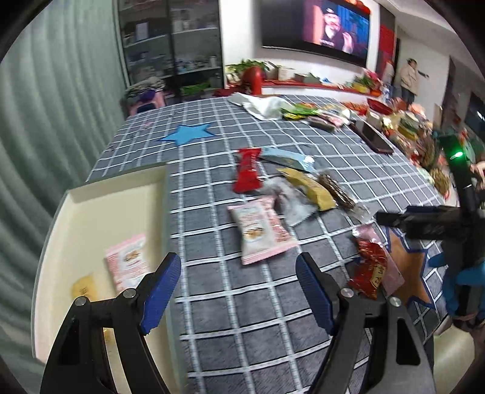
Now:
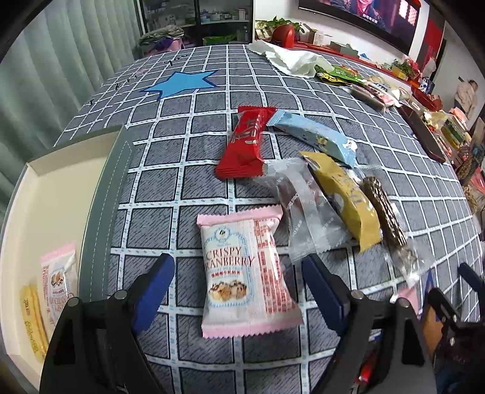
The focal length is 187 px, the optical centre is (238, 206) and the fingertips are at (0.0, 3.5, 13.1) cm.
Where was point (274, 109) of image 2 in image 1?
[260, 149]
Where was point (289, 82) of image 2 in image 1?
[264, 125]
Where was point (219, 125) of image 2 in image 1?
[225, 161]
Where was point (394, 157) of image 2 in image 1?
[343, 160]
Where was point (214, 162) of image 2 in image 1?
[229, 181]
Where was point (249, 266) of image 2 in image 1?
[262, 219]
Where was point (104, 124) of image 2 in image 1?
[137, 164]
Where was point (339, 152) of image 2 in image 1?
[301, 165]
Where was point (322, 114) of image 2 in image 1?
[288, 144]
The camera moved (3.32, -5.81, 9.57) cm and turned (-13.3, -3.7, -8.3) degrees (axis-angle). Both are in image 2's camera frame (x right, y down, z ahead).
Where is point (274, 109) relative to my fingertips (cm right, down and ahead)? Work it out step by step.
Match in image 1: (260, 149)
Lens distortion: too large to triangulate
Estimated depth: about 16.7 cm
Right of the camera: about 3.7 cm
Down from the camera: about -9.8 cm
Offset = (right, down, depth) - fingertips = (3.7, -9.8, 16.7) - (0.0, 3.5, 13.1) = (3.7, -13.3, 3.6) cm
Between the fingers? no
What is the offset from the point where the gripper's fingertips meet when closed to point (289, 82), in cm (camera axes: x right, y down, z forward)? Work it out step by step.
Match in image 1: (264, 125)
Lens distortion: too large to triangulate
Estimated depth: about 23.1 cm
Right of the camera: about 7.9 cm
Down from the camera: about -19.0 cm
Offset = (right, down, depth) - fingertips = (7.9, -19.0, 23.1) - (0.0, 3.5, 13.1) = (7.9, -22.5, 10.0) cm
Between the fingers? no
